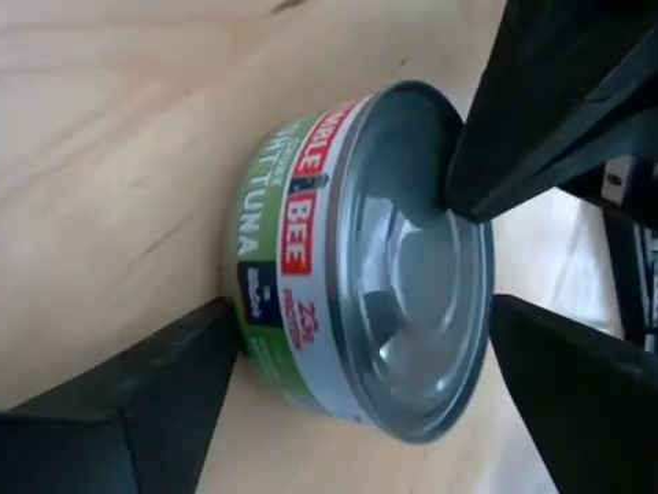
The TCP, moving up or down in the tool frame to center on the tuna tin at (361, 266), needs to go 20 mm up.
